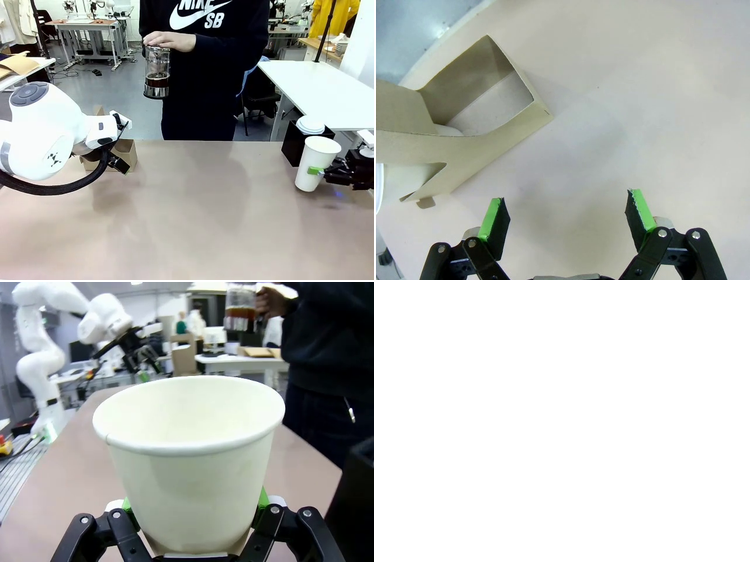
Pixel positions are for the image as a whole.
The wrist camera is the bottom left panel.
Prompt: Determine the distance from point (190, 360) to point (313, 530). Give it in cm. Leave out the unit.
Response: 73.9

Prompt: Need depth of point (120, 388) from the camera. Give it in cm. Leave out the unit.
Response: 101.1

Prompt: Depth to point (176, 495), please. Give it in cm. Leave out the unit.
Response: 7.0

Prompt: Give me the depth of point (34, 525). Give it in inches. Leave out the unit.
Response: 9.6

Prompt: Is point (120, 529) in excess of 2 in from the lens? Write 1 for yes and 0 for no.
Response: 1

